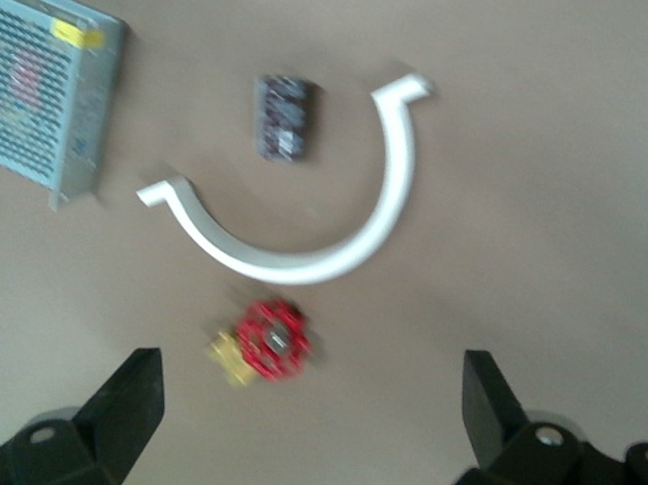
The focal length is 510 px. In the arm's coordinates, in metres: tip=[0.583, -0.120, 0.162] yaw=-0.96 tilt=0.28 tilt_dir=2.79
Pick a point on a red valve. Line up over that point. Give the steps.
Red valve: at (272, 338)
Where the gripper would land: (385, 226)
Gap right in the image ≈ -0.072 m
Gap up in the image ≈ -0.077 m
Image right, in the arm's axes = (cos(yaw), sin(yaw)) = (cos(-0.96), sin(-0.96)) = (0.574, -0.819)
Image up, in the arm's axes = (-sin(yaw), cos(yaw)) = (0.819, 0.574)
Move = gap right * image right + gap up * image up = -0.072 * (0.574, -0.819) + (-0.077) * (0.819, 0.574) = (-0.104, 0.015) m
New position = tip + move = (0.583, -0.120) + (-0.104, 0.015) = (0.479, -0.105) m
Distance to move = sqrt((-0.104)^2 + 0.015^2) = 0.105 m
Lined up already (within 0.02 m)? 0.105 >= 0.02, so no
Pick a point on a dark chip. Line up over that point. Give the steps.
Dark chip: at (285, 117)
Where the gripper would land: (385, 226)
Gap right in the image ≈ -0.056 m
Gap up in the image ≈ 0.066 m
Image right, in the arm's axes = (cos(yaw), sin(yaw)) = (cos(-0.96), sin(-0.96)) = (0.574, -0.819)
Image up, in the arm's axes = (-sin(yaw), cos(yaw)) = (0.819, 0.574)
Move = gap right * image right + gap up * image up = -0.056 * (0.574, -0.819) + 0.066 * (0.819, 0.574) = (0.022, 0.084) m
New position = tip + move = (0.583, -0.120) + (0.022, 0.084) = (0.605, -0.036) m
Distance to move = sqrt(0.022^2 + 0.084^2) = 0.087 m
Lined up already (within 0.02 m)? 0.087 >= 0.02, so no
